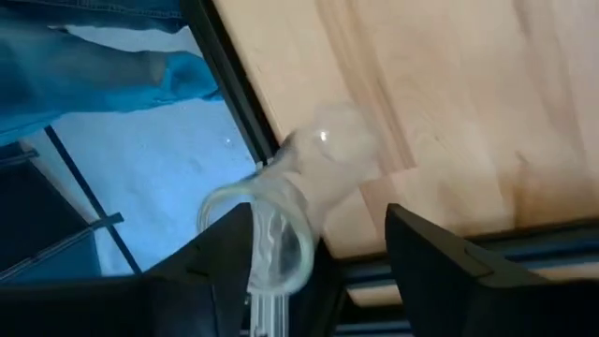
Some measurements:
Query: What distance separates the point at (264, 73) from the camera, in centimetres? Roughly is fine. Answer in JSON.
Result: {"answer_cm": 24}
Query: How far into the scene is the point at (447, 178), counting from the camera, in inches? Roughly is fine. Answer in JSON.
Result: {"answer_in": 8}
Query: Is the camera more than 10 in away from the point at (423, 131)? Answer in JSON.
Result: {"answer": false}
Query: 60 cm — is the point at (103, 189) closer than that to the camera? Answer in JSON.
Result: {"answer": false}
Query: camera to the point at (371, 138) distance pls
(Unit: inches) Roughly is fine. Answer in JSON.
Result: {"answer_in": 9}
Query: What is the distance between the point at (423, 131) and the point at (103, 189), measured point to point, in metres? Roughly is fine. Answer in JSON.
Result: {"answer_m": 1.60}
